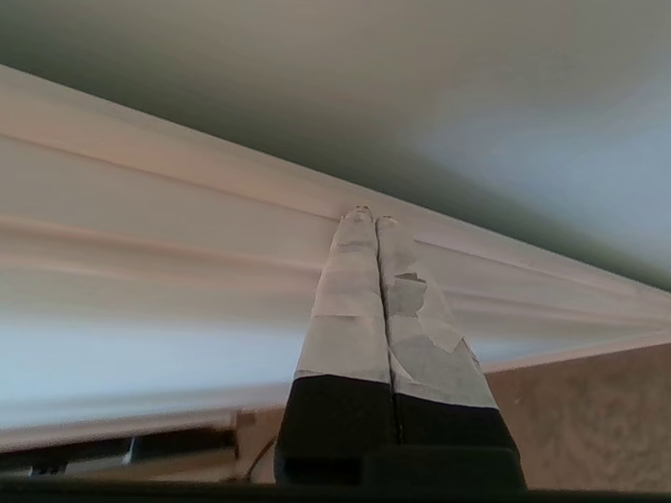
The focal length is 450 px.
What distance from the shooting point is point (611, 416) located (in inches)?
24.60

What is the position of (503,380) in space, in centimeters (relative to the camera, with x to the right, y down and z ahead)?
(27.6, 21.2, 73.9)

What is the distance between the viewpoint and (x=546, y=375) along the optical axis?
0.693 metres

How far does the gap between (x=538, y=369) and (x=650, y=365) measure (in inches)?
5.88

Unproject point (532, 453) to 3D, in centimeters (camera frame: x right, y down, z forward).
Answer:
(30.3, 31.1, 69.0)

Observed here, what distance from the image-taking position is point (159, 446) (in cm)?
115.5

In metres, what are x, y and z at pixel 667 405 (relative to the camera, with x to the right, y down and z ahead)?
(0.433, 0.201, 0.584)

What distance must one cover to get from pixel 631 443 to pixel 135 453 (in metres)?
1.057

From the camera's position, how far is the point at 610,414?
62.6cm

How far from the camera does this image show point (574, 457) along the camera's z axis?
0.648m

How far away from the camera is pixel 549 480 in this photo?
26.24 inches

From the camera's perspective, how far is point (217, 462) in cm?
118.2

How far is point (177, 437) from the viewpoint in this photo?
1.199 m

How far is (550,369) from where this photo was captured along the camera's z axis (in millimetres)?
690
